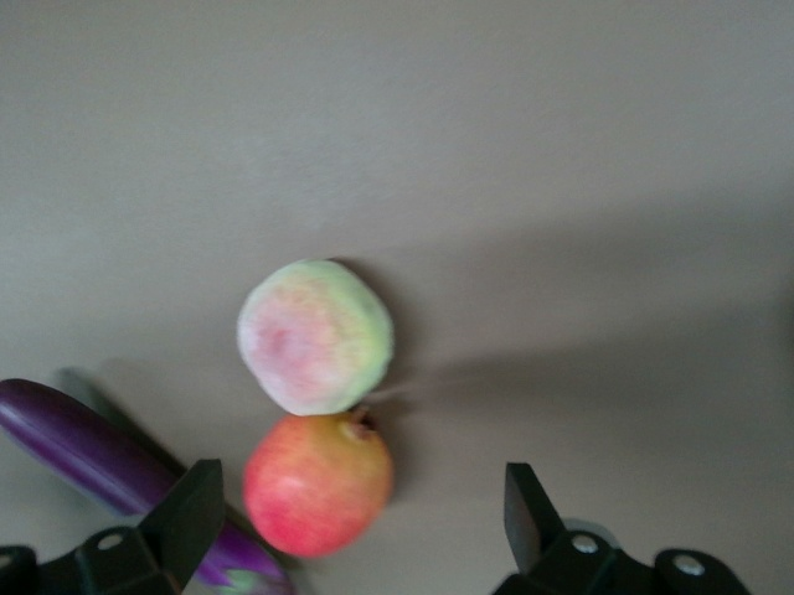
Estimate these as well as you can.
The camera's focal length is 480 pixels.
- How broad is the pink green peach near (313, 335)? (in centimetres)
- 7.2 cm
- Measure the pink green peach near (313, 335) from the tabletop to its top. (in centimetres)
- I'd say 6.6 cm.
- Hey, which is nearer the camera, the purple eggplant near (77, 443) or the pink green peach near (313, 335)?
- It looks like the pink green peach is nearer.
